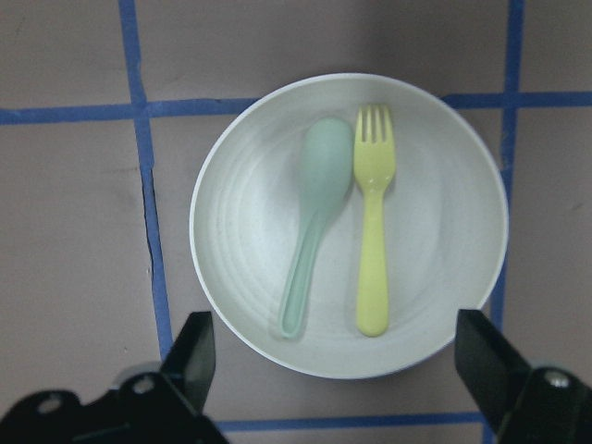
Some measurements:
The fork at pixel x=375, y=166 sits 136 millimetres from the gripper's fingertips.
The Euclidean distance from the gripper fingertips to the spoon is 147 millimetres.
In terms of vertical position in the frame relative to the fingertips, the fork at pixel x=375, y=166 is further up.
